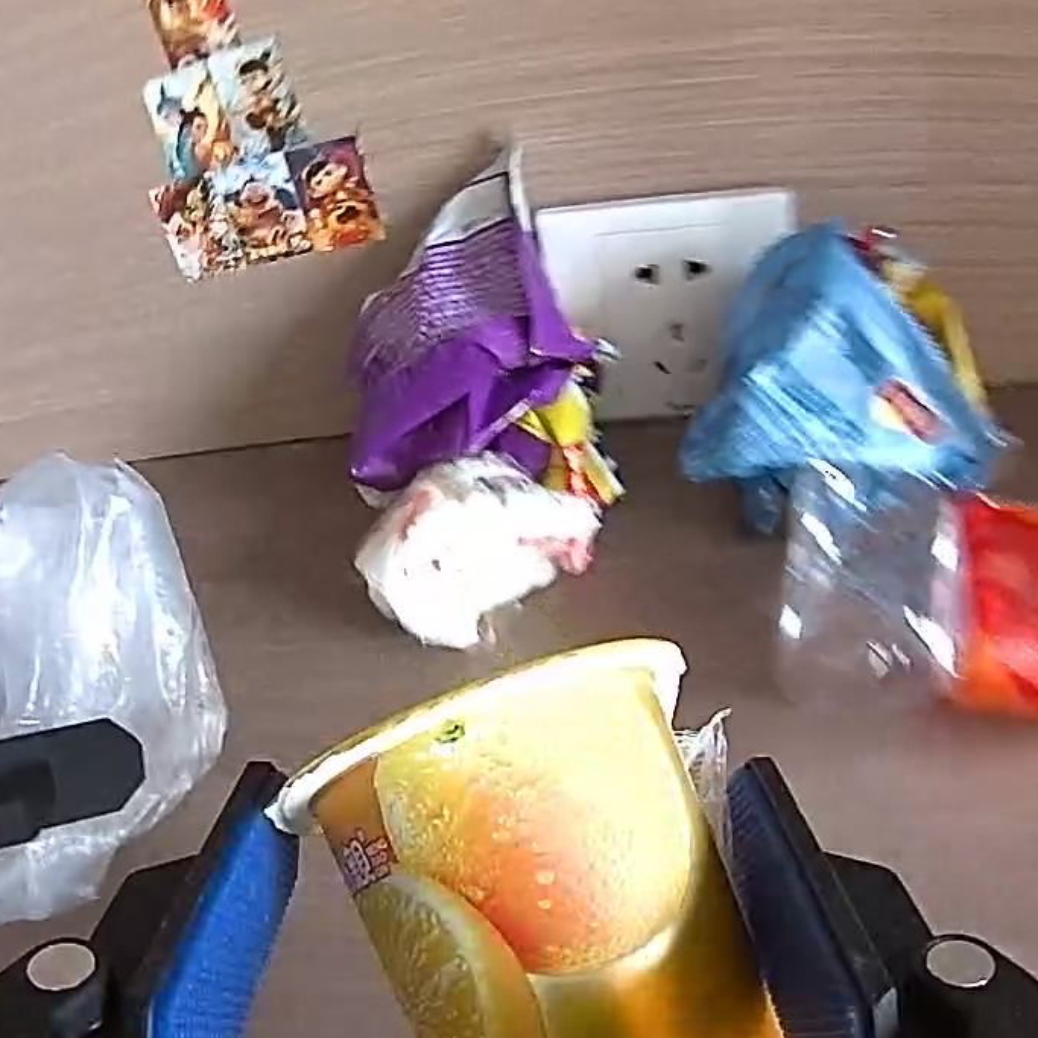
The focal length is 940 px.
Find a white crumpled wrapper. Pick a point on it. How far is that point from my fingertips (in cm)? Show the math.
Where the fingertips would meet: at (518, 814), depth ≈ 12.9 cm
White crumpled wrapper: at (470, 556), depth ≈ 25.3 cm
Forward = object depth − fingertip depth = 25.3 − 12.9 = 12.4 cm
Right of the fingertips ≈ -1.2 cm
Down from the fingertips ≈ -3.7 cm
Straight-line distance = √(forward² + right² + down²) = √(12.4² + (-1.2)² + (-3.7)²) = 13.0 cm
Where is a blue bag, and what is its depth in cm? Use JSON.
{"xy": [835, 367], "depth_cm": 23.8}
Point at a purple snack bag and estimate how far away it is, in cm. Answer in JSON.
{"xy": [462, 351], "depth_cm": 26.4}
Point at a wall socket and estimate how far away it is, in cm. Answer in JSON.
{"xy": [667, 275], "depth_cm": 30.6}
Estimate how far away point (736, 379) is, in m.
0.25
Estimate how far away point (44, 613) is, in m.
0.16
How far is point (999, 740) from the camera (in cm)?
20.0
